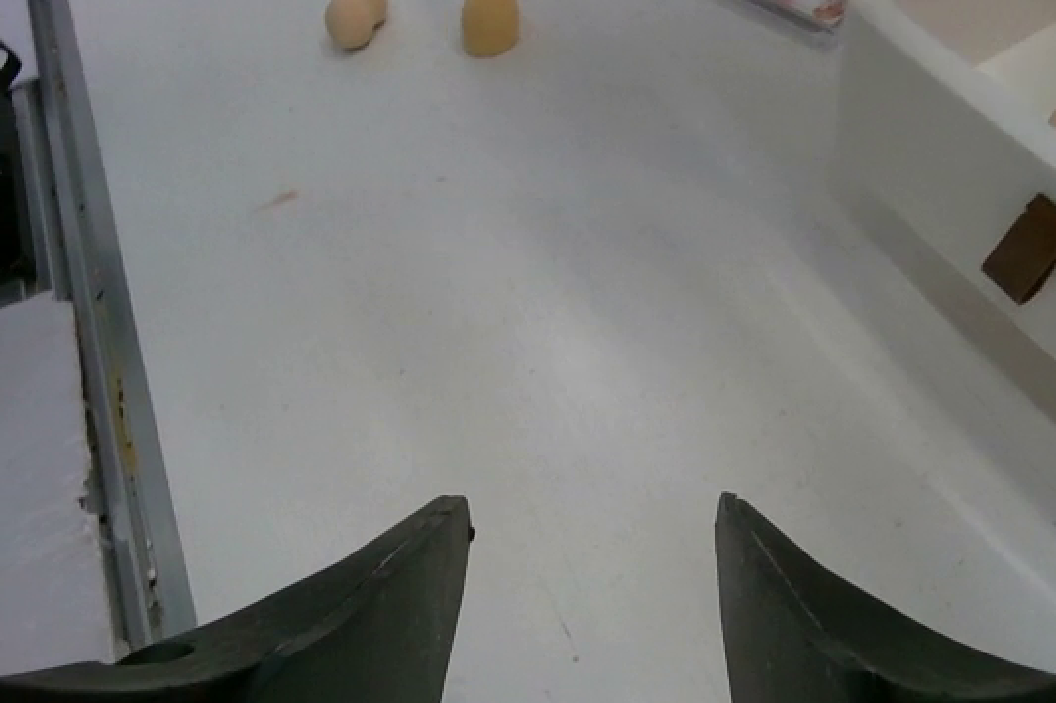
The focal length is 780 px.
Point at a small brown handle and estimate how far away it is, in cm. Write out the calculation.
Position in the image: (1039, 240)
Opposite edges: (1009, 232), (1052, 266)
Apparent size = sqrt((1052 - 1009)**2 + (266 - 232)**2) = 55 px
Physical size ~ 1.9 cm
Distance = focal length * physical size / apparent size = 780 * 1.9 / 55 = 26.9 cm
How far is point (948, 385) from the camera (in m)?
0.385
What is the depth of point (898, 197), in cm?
34.3
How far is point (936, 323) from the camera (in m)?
0.402
